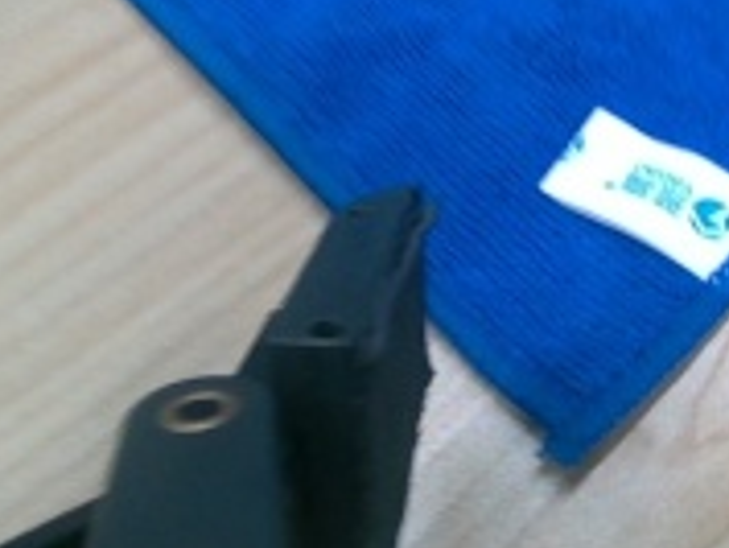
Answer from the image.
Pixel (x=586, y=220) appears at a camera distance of 5.9 inches.
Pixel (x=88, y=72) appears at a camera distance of 7.3 inches.
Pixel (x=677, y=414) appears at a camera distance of 5.4 inches.
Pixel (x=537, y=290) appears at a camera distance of 5.8 inches.
